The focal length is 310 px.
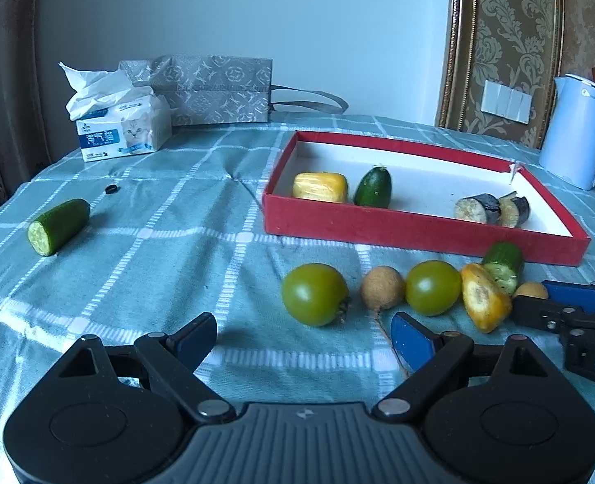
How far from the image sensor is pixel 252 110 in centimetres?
48.7

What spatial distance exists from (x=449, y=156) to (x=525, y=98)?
1.922 ft

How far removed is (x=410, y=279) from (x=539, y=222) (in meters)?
0.248

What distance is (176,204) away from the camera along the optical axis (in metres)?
0.276

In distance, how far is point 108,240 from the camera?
0.740ft

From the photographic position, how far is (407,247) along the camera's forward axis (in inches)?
8.97

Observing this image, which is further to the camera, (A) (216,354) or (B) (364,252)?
(B) (364,252)

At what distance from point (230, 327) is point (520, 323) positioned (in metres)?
0.178

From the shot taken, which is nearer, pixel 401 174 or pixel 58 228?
pixel 58 228

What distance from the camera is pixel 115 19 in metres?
0.596

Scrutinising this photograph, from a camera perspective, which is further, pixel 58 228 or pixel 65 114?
pixel 65 114

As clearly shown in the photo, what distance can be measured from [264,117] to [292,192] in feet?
0.919

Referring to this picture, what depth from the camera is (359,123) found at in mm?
560

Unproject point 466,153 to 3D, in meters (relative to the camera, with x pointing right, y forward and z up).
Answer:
(0.223, 0.353, 0.117)

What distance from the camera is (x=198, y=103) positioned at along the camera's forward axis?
0.474m

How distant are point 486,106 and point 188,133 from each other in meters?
0.732

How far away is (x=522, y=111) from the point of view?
638mm

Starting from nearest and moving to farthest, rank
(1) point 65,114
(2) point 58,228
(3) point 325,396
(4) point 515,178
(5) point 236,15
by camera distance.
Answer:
(3) point 325,396
(2) point 58,228
(4) point 515,178
(5) point 236,15
(1) point 65,114

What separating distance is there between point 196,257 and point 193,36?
73.5 centimetres

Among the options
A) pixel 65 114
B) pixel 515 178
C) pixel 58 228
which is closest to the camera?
pixel 58 228

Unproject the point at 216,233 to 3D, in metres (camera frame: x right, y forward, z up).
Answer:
(-0.063, 0.236, 0.007)

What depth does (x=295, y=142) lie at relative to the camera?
364 mm

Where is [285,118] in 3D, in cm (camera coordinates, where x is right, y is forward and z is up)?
(-2.3, 55.2, 23.4)
